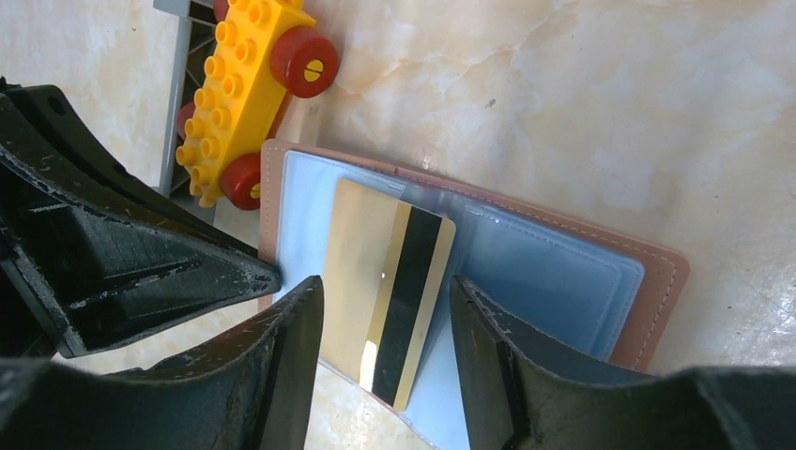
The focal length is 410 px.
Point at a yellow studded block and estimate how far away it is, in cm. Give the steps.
Pixel: (238, 97)
Opposite edges: (204, 83), (276, 113)
Span in the image = √((276 - 204)² + (113 - 83)²) = 78 px
Physical span ≈ 3.6 cm
Depth = focal length × physical span / span in the image = 410 × 3.6 / 78 = 18.9 cm
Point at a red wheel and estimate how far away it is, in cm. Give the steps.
Pixel: (305, 60)
Opposite edges: (280, 36), (328, 86)
Span in the image = √((328 - 280)² + (86 - 36)²) = 69 px
Physical span ≈ 2.7 cm
Depth = focal length × physical span / span in the image = 410 × 2.7 / 69 = 16.0 cm
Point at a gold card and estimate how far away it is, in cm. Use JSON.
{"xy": [390, 239], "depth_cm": 15.0}
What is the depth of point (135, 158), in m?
0.292
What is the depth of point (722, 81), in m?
0.106
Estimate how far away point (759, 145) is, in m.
0.104
